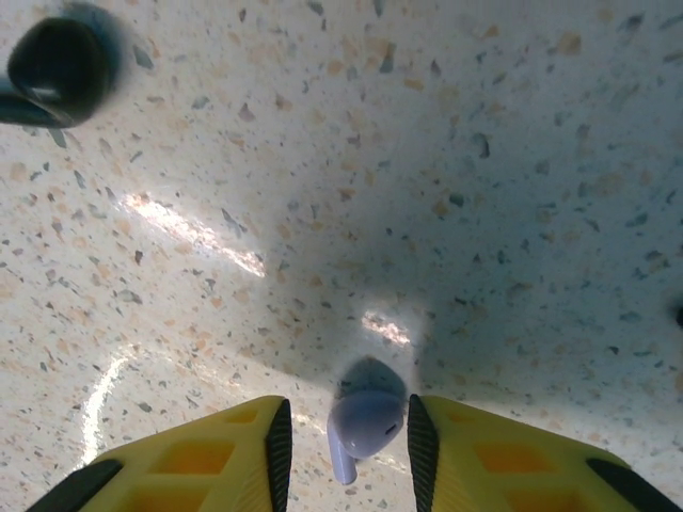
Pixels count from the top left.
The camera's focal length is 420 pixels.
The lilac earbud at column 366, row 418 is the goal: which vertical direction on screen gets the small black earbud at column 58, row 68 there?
down
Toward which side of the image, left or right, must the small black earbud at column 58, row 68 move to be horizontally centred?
right
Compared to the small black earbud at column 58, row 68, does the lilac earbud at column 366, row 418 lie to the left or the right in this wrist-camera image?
right
